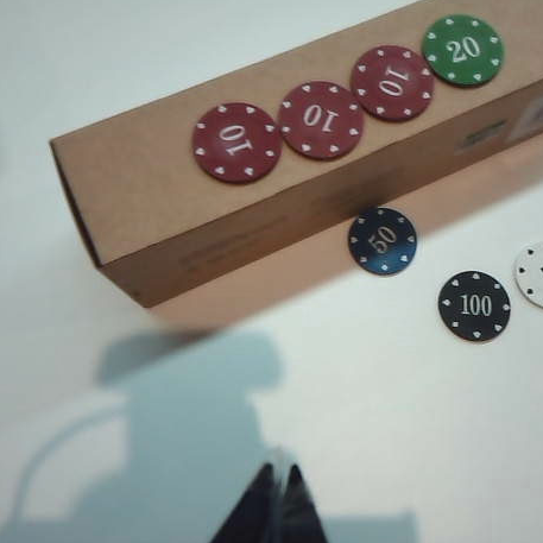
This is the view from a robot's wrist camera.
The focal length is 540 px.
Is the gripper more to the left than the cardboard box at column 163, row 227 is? Nope
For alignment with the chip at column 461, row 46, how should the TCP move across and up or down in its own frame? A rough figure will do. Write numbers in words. Right seven centimetres, up five centimetres
